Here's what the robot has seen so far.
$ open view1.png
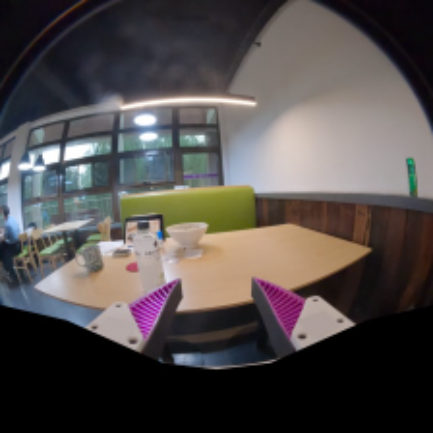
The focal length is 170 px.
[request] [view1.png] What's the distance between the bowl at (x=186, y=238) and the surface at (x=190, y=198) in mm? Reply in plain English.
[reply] Approximately 804 mm.
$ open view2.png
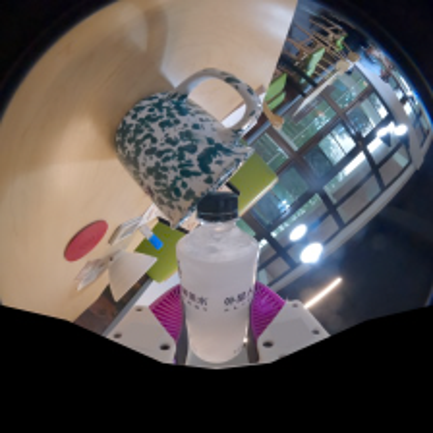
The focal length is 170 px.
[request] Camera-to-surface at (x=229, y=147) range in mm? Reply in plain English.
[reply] 104 mm from the camera.
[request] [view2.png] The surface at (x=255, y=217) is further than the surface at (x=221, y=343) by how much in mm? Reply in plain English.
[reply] The surface at (x=255, y=217) sits 2645 mm further back.
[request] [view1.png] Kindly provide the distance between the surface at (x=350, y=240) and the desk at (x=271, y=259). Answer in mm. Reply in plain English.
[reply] Around 454 mm.
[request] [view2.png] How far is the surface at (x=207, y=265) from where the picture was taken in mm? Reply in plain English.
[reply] About 85 mm from the camera.
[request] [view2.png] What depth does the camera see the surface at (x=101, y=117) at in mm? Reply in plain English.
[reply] 79 mm or so.
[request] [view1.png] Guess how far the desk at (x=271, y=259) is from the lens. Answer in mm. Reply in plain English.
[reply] The depth is 568 mm.
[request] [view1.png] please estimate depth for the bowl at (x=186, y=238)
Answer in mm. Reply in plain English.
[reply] The camera is 736 mm from the bowl at (x=186, y=238).
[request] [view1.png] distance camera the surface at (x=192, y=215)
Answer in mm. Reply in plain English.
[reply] Estimated at 1505 mm.
